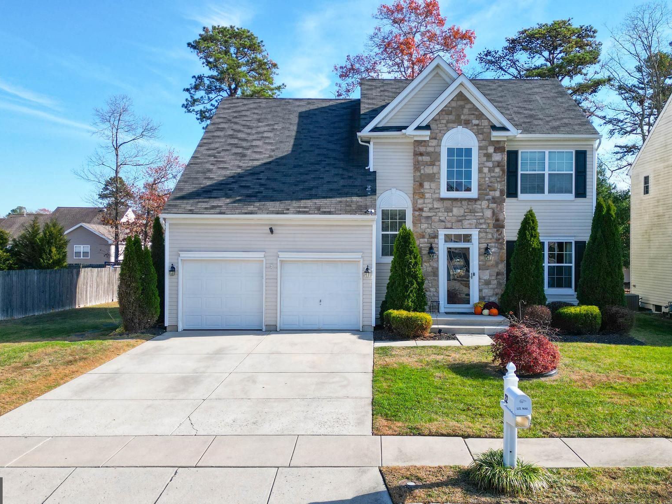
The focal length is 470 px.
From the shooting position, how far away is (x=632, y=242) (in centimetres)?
2039

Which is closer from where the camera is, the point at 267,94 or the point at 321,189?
the point at 321,189

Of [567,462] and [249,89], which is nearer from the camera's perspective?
[567,462]

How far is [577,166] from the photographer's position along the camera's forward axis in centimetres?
1479

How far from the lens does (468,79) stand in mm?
14385

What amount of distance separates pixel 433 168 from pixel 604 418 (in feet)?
31.9

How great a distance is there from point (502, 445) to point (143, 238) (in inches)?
1172

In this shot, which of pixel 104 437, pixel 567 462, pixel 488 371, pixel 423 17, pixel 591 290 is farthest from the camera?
pixel 423 17

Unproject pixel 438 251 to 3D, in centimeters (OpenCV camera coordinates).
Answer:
(324, -2, 1469)

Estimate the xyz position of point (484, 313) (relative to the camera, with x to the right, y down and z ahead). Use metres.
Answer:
(4.49, 1.85, 13.91)

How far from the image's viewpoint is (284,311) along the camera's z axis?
45.5 ft

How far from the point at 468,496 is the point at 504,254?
10.9 meters

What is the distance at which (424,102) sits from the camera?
1525 centimetres

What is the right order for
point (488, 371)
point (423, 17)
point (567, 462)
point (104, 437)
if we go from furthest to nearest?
point (423, 17), point (488, 371), point (104, 437), point (567, 462)

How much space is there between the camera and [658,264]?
59.4ft

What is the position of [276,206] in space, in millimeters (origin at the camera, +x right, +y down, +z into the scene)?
(-1701, -1332, 13882)

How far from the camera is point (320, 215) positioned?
13.4 metres

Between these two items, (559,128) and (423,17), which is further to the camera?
(423,17)

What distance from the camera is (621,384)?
788 centimetres

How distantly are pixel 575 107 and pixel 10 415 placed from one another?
17.4 m

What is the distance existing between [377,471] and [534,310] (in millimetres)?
8439

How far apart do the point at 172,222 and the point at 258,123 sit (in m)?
5.74

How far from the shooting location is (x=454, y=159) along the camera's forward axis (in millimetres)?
14715
